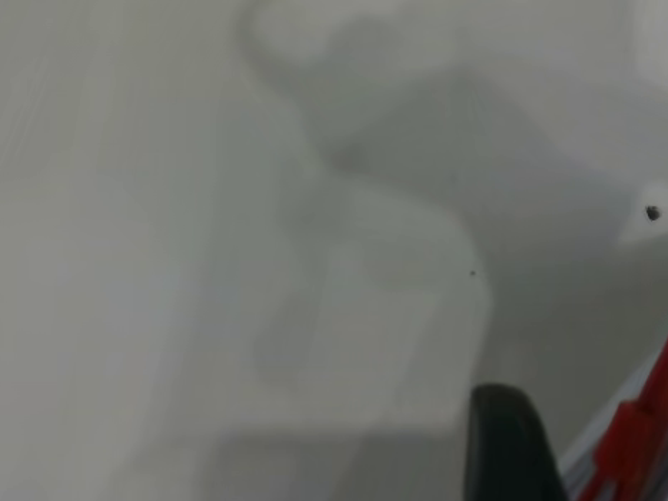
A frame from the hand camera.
Kindly provide the distance between the point at (441, 206) and the point at (647, 165). Answer in cm. Just the number.
=> 6.5
How far back from the lens is the point at (647, 165), in cm? Just the number.
=> 27.3
Please report the distance between the lens and the point at (628, 135). Answer in cm. Just the number.
=> 27.5
How far from the point at (422, 165) is the point at (628, 135), in cm? Just the number.
=> 6.5
Tell me the distance between the camera and the point at (422, 165). Answer in cm. Just the number.
=> 27.7
How far does the camera sit from the point at (129, 401), in cm? Just the number.
=> 26.2
What depth would a depth sensor at the camera report for the point at (162, 388), in cm? Just the number.
=> 26.3
